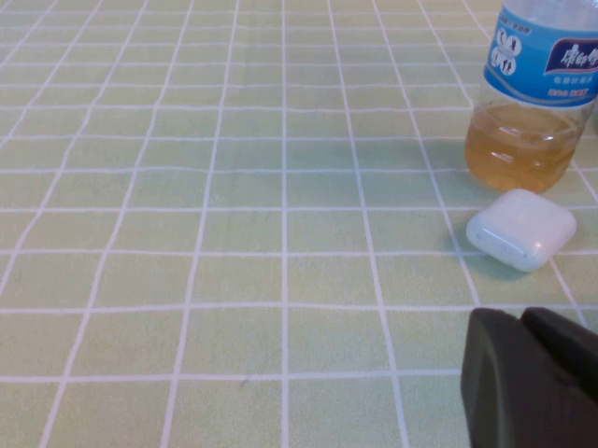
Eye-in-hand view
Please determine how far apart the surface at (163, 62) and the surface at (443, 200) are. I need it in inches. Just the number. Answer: 10.6
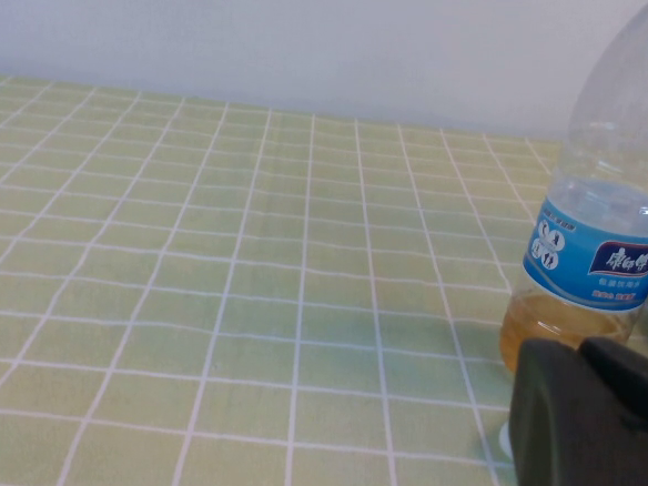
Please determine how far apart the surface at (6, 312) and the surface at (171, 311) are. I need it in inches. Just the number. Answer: 3.5
